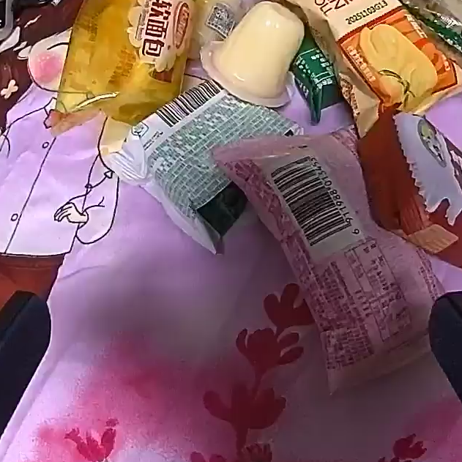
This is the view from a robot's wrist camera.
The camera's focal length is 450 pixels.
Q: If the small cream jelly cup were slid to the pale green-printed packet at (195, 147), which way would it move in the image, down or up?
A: down
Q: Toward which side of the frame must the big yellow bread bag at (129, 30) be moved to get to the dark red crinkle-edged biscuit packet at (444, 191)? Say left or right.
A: right
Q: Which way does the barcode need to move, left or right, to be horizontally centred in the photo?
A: left
